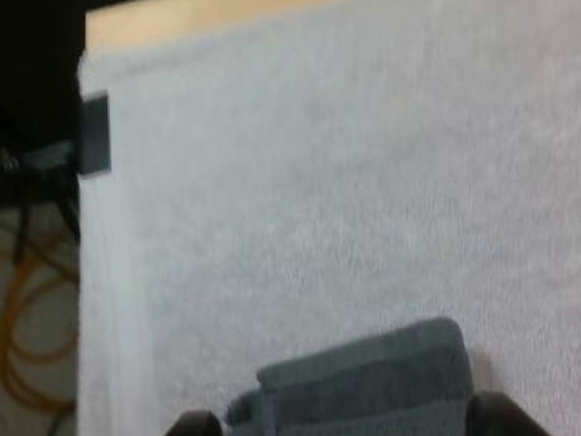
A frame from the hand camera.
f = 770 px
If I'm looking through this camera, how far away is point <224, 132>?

18.4 inches

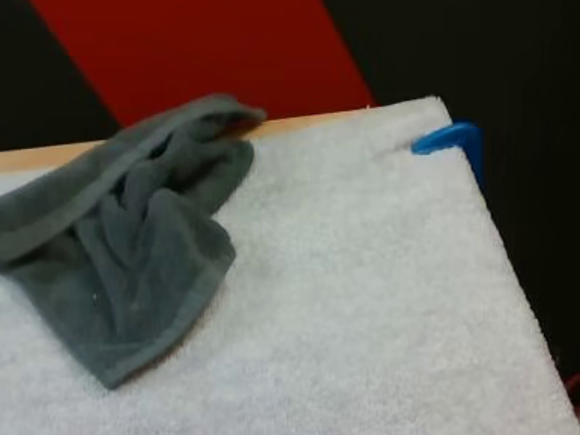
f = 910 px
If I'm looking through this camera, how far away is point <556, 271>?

44.4 inches

